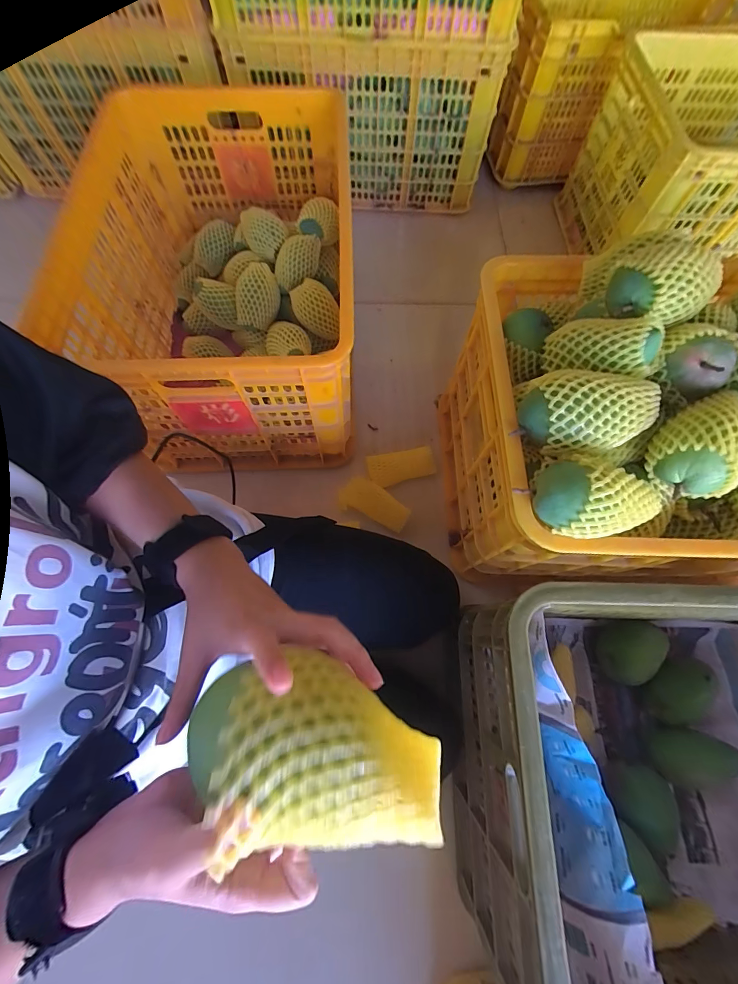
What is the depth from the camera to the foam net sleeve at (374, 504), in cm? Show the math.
Opposite edges: (343, 488), (408, 519)
Actual span parallel to the image plane ≈ 13.0 cm
Span in the image = √((408 − 343)² + (519 − 488)²) = 72 px
Focal length ≈ 370 px
Depth = focal length × actual span / span in the image = 370 × 13.0 / 72 = 66.8 cm
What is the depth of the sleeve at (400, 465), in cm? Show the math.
Opposite edges: (366, 473), (434, 461)
Actual span parallel to the image plane ≈ 13.2 cm
Span in the image = √((434 − 366)² + (473 − 461)²) = 69 px
Depth = focal length × actual span / span in the image = 370 × 13.2 / 69 = 70.8 cm
